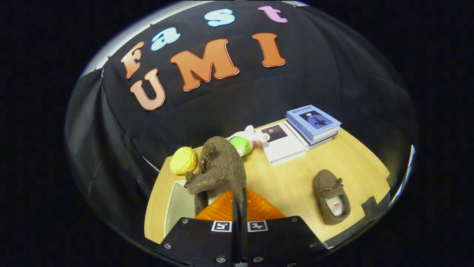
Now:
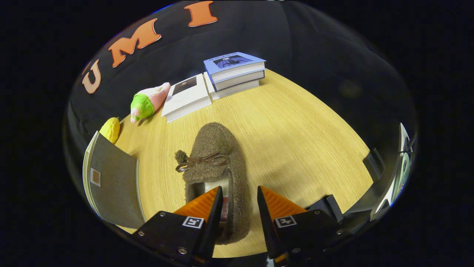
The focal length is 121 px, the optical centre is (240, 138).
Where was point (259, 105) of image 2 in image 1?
[336, 156]
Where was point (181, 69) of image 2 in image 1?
[257, 110]
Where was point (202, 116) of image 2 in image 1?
[302, 163]
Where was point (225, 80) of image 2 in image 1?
[319, 139]
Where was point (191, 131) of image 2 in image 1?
[298, 173]
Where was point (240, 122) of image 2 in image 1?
[329, 168]
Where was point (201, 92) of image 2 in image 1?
[298, 145]
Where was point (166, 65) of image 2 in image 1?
[244, 107]
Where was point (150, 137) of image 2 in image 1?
[255, 176]
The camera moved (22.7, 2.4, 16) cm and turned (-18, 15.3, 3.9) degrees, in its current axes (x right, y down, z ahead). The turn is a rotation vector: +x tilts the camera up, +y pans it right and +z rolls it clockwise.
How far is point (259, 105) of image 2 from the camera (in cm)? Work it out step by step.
In image 1: (336, 156)
Lens distortion: too large to triangulate
Estimated depth: about 30.0 cm
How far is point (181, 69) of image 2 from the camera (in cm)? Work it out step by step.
In image 1: (257, 110)
Lens distortion: too large to triangulate
Estimated depth: about 51.6 cm
